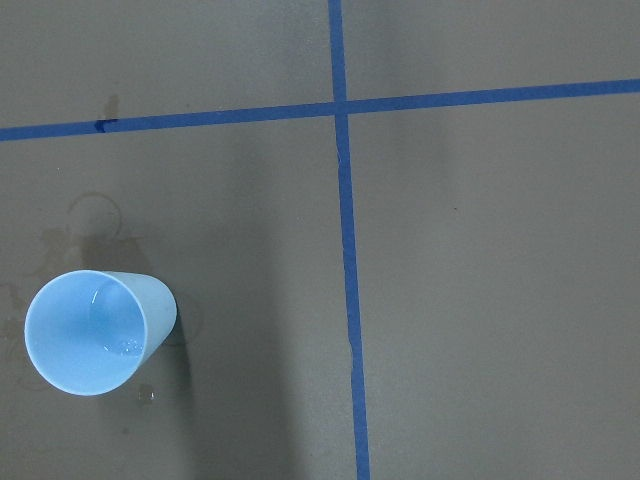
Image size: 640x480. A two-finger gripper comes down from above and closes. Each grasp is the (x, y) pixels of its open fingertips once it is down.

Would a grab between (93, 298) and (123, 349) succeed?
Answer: No

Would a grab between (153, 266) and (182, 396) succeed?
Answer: No

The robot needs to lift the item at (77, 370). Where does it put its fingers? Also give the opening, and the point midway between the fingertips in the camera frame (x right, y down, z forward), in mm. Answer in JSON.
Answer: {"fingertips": [[118, 256], [163, 362]], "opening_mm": 90, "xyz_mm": [-140, 56, 360]}

